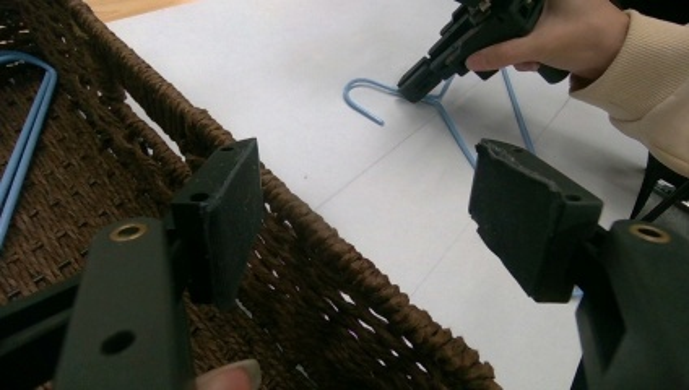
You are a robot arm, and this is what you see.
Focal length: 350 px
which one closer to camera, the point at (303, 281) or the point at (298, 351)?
the point at (303, 281)
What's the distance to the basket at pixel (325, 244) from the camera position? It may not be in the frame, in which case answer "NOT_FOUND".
The basket at pixel (325, 244) sits about 0.115 m away.
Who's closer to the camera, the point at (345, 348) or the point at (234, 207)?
I'd say the point at (234, 207).
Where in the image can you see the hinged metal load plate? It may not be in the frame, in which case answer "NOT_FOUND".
NOT_FOUND
